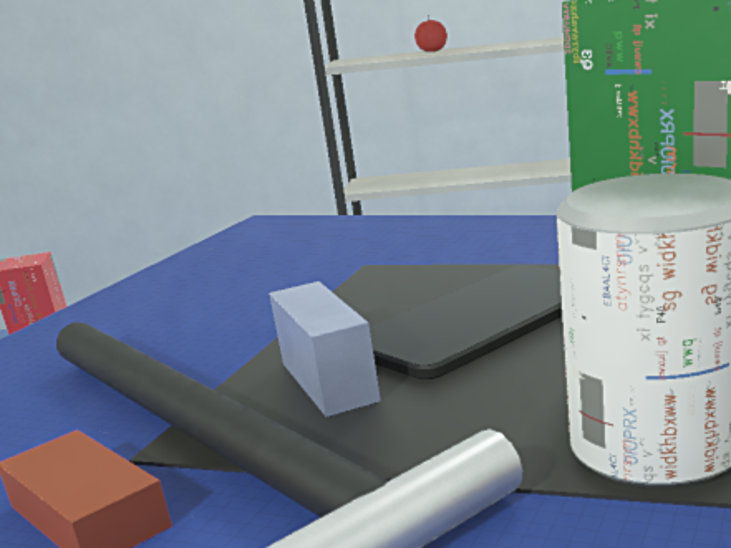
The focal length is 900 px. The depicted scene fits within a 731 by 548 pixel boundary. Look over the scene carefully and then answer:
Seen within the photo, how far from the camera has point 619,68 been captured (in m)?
0.39

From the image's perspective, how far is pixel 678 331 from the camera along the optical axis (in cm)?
31.3

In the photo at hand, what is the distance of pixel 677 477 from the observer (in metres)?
0.33

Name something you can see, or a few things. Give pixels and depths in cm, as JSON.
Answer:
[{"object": "block", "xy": [85, 497], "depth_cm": 36.1}, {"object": "hammer", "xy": [310, 479], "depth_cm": 34.5}]

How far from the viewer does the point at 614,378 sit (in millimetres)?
329

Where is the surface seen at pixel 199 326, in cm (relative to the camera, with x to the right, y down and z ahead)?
(-10.7, 3.5, 60.4)

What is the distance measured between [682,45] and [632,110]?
3.6 centimetres

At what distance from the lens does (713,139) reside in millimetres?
368

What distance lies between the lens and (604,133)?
0.41 m

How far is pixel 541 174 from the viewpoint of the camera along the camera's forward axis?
1783mm

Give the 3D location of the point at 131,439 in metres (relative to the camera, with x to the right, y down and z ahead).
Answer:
(-0.115, 0.083, 0.457)

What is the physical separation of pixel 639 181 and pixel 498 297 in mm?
201

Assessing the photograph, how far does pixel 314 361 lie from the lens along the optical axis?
0.44m

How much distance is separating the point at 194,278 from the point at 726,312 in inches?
18.68
